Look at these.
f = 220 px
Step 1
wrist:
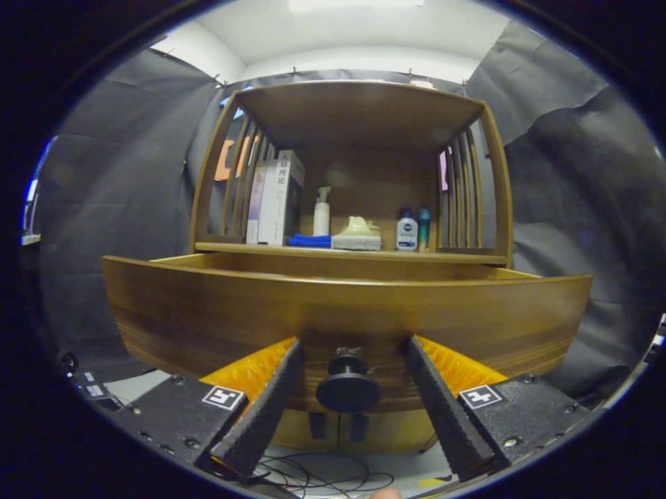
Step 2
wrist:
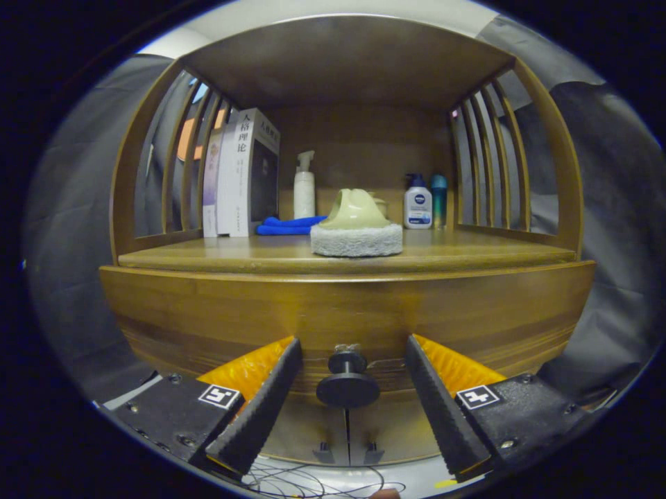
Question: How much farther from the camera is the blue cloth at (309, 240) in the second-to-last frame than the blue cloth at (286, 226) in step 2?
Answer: 16.5cm

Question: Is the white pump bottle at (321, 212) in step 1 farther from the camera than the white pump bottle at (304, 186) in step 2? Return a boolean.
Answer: True

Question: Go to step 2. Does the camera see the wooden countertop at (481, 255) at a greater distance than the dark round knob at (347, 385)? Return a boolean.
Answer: True

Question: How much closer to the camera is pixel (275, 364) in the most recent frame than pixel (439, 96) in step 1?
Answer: 21.3cm

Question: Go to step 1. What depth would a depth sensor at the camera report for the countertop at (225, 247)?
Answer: About 33.0cm

